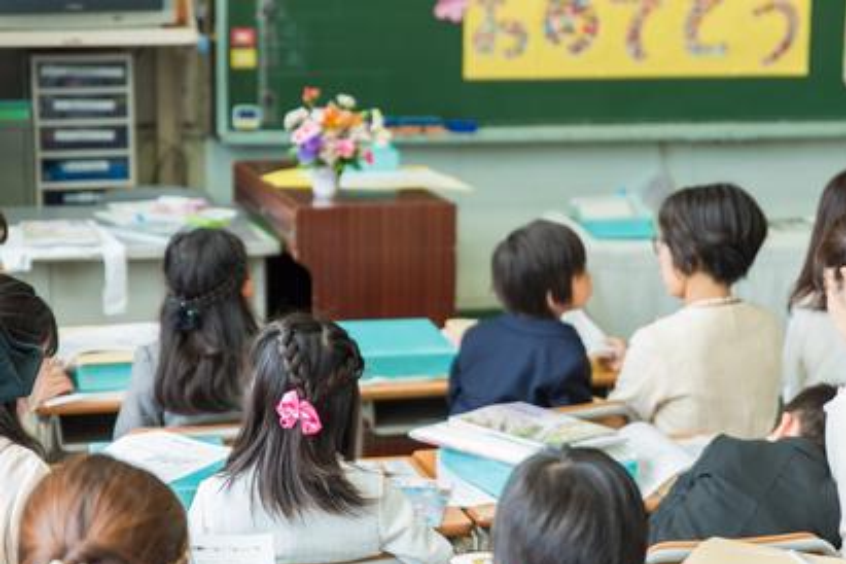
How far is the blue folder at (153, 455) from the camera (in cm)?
471.6
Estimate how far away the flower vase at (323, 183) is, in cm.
834.6
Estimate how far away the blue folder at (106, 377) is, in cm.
626.6
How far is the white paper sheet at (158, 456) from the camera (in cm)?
492.8
